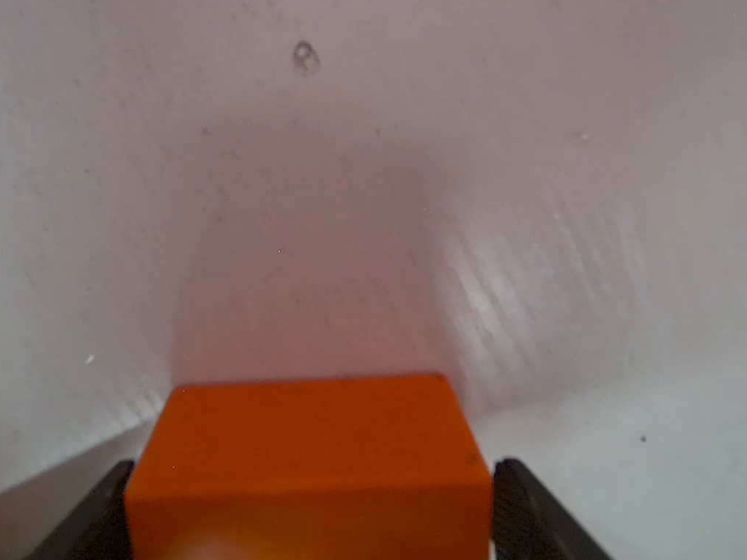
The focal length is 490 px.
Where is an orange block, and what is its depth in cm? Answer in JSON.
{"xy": [306, 454], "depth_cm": 8.4}
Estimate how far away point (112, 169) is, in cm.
9.7
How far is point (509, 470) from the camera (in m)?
0.088
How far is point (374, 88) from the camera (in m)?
0.095
